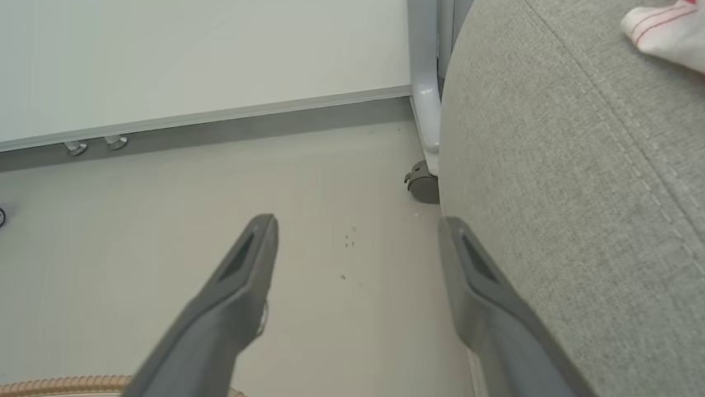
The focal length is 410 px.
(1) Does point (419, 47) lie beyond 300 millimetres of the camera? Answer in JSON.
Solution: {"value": true}
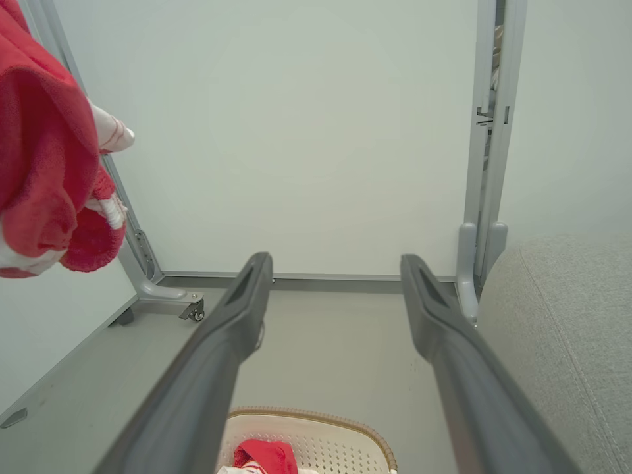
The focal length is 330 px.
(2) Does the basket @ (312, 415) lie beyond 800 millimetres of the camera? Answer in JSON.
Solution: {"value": false}
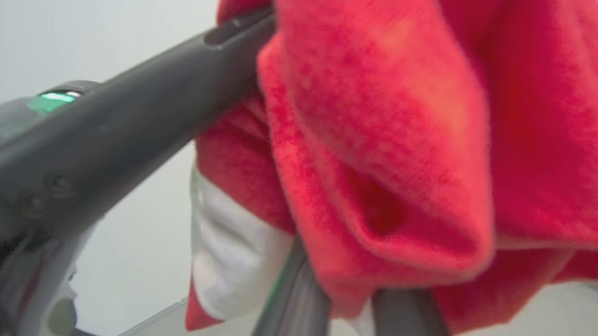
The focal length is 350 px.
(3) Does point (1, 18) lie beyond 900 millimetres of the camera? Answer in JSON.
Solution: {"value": false}
